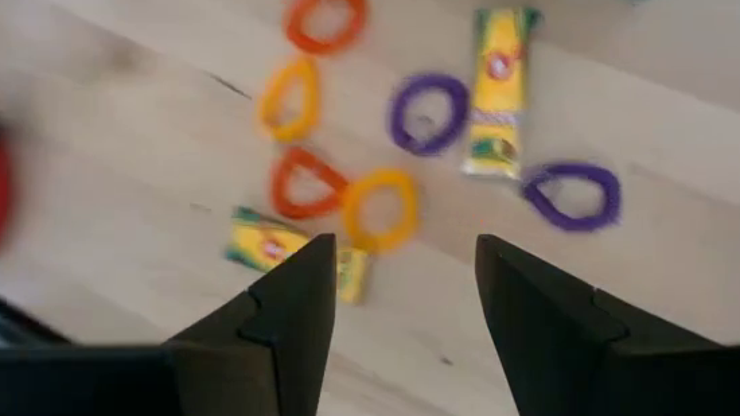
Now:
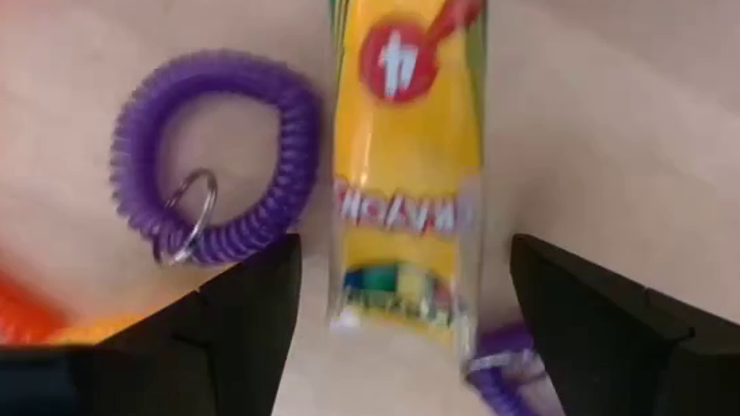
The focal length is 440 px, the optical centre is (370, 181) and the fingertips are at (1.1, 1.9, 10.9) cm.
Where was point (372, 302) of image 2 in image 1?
[480, 156]
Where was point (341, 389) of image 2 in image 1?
[467, 207]
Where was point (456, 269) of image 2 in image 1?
[516, 140]
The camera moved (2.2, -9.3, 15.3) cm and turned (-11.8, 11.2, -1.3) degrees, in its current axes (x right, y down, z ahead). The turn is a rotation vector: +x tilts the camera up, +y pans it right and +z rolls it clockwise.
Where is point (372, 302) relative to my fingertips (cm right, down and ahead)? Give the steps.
In image 1: (480, 156)
Lens distortion: small
Corrected for the turn = (480, 156) rotated by (11.8, -11.2, 1.3) degrees = (395, 66)
Disparity in y = 66 - 302 = -236 px
Pixels from centre = 66 - 181 = -115 px
Depth = (focal length * move down - pixels from centre * move ahead) / disparity = (440 * (-9.3) - (-115) * 15.3) / (-236) = (-4092 - (-1759.5)) / (-236) = -2332.5 / (-236) = 9.9 cm
Right of the camera = (x - centre x) * depth / focal length = (372 - 370) * 9.9 / 440 = 0.0 cm
Down from the camera = (y - centre y) * depth / focal length = (302 - 181) * 9.9 / 440 = 2.7 cm
From the fingertips = (right, down, depth) - fingertips = (0.0, 2.7, 9.9) - (1.1, 1.9, 10.9) = (-1.1, 0.8, -1.0) cm
Between the fingers? yes
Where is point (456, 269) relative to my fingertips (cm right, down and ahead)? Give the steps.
In image 1: (516, 140)
Lens distortion: small
Corrected for the turn = (516, 140) rotated by (11.8, -11.2, 1.3) degrees = (431, 52)
Disparity in y = 52 - 269 = -217 px
Pixels from centre = 52 - 181 = -129 px
Depth = (focal length * move down - pixels from centre * move ahead) / disparity = (440 * (-9.3) - (-129) * 15.3) / (-217) = (-4092 - (-1973.7)) / (-217) = -2118.3 / (-217) = 9.8 cm
Right of the camera = (x - centre x) * depth / focal length = (456 - 370) * 9.8 / 440 = 1.9 cm
Down from the camera = (y - centre y) * depth / focal length = (269 - 181) * 9.8 / 440 = 2.0 cm
From the fingertips = (right, down, depth) - fingertips = (1.9, 2.0, 9.8) - (1.1, 1.9, 10.9) = (0.8, 0.1, -1.1) cm
Between the fingers? yes
